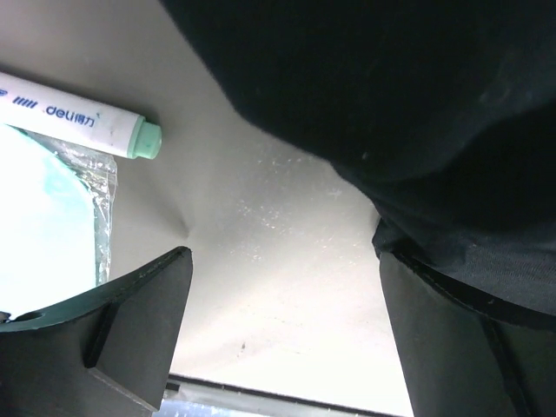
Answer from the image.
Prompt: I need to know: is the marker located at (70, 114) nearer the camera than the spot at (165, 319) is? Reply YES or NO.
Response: YES.

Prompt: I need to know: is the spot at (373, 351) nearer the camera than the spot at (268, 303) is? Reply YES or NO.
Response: NO.

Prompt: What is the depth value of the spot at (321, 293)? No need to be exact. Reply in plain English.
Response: Looks like 19 cm.

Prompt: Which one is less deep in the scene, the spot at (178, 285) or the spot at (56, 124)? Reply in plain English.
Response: It looks like the spot at (56, 124) is nearer.

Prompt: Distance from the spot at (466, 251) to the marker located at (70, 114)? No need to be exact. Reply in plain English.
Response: 14 cm

